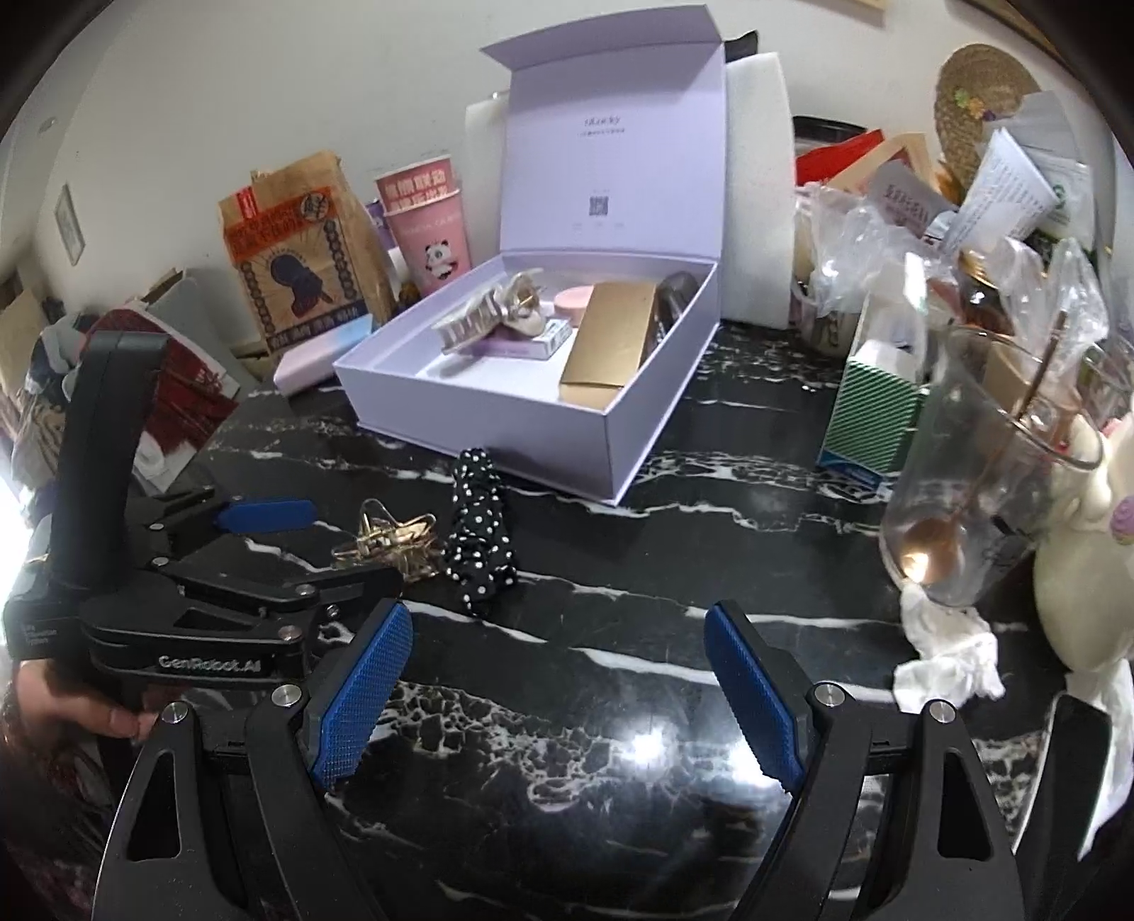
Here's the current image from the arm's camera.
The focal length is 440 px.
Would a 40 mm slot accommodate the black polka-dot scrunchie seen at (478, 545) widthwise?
Yes.
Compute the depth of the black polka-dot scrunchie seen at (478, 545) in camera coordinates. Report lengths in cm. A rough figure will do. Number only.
20
